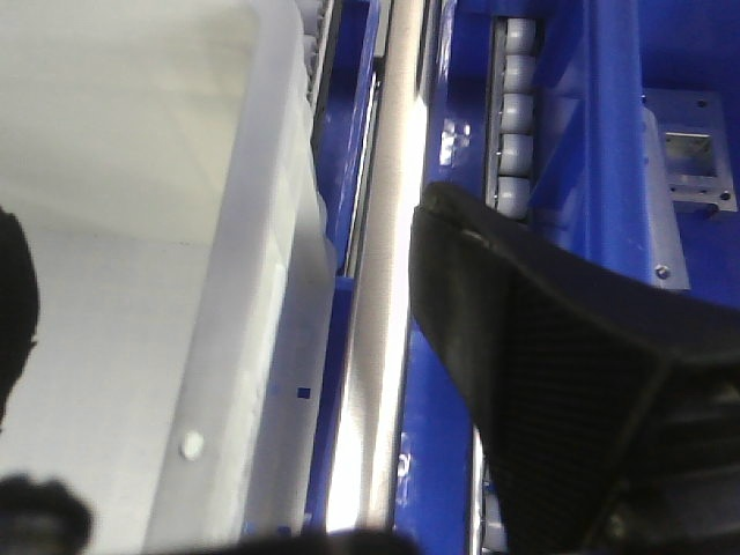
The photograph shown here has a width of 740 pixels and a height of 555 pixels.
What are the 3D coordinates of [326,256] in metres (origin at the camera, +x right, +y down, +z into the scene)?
(-0.024, -0.001, 0.339)

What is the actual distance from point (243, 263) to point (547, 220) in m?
0.249

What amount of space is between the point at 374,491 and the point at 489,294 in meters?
0.253

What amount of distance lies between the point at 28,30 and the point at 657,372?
0.246 m

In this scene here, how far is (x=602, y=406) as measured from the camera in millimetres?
68

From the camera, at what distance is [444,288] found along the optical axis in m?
0.117

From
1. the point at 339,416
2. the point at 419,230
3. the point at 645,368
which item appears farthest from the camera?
the point at 339,416

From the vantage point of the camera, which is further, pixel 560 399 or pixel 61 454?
pixel 61 454

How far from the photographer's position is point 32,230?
395 millimetres

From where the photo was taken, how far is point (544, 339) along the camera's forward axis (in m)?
0.082

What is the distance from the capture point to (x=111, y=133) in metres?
0.271

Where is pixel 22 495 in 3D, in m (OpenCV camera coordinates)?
(-0.037, 0.026, 0.062)

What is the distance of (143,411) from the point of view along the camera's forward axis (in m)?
0.361

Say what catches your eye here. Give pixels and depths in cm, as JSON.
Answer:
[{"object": "steel rail", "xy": [382, 290], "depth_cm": 35.2}]

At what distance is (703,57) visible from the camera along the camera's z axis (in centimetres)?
39.8

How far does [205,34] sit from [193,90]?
0.037m

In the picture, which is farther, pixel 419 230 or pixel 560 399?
pixel 419 230

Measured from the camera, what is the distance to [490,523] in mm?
331
